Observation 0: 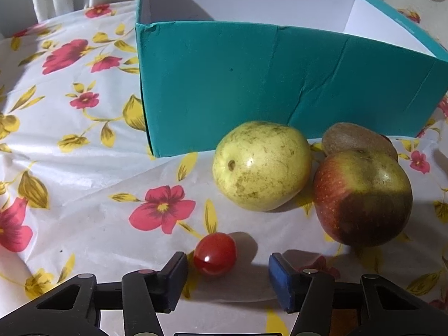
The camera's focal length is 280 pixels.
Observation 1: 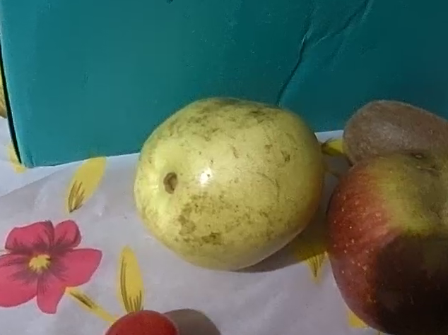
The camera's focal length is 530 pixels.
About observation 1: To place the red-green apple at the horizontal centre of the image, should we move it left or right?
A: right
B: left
B
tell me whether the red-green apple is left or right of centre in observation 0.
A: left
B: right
B
